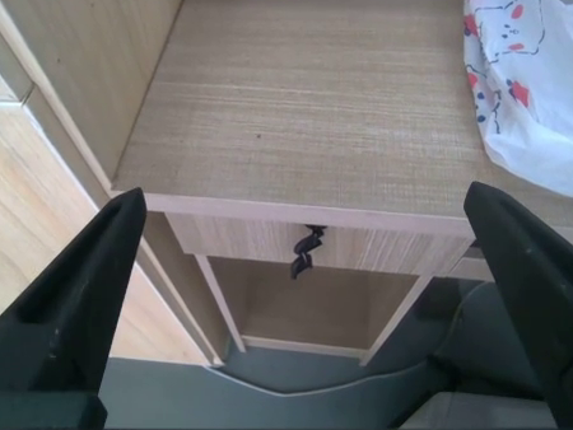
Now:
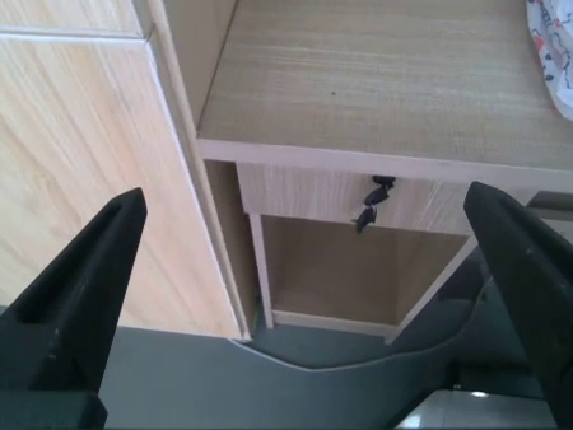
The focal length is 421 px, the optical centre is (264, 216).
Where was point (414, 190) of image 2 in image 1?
[350, 235]
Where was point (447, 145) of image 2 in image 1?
[373, 193]
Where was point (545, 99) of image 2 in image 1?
[479, 140]
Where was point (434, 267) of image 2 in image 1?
[396, 297]
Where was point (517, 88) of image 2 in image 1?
[453, 127]
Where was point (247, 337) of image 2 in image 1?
[218, 362]
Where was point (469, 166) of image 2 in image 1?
[397, 216]
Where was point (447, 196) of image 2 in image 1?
[385, 241]
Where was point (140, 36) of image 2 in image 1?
[15, 99]
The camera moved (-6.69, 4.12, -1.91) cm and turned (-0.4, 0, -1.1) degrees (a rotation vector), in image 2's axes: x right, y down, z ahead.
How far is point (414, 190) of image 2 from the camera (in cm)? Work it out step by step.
In image 1: (350, 235)
Lens distortion: small
With the camera's turn undone = (350, 235) rotated by (0.4, 0, 1.1) degrees = (350, 234)
Disparity in x = 350 - 414 = -64 px
Pixels from centre = 350 - 264 = 86 px
Depth = (focal length * move right - pixels from centre * move ahead) / disparity = (421 * (-6.69) - 86 * (-1.91)) / (-64) = (-2816.49 - (-164.26)) / (-64) = -2652.23 / (-64) = 41.4 cm
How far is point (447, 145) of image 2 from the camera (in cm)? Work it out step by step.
In image 1: (373, 193)
Lens distortion: small
With the camera's turn undone = (373, 193) rotated by (0.4, 0, 1.1) degrees = (373, 192)
Disparity in x = 373 - 447 = -74 px
Pixels from centre = 373 - 264 = 109 px
Depth = (focal length * move right - pixels from centre * move ahead) / disparity = (421 * (-6.69) - 109 * (-1.91)) / (-74) = (-2816.49 - (-208.19)) / (-74) = -2608.3 / (-74) = 35.2 cm
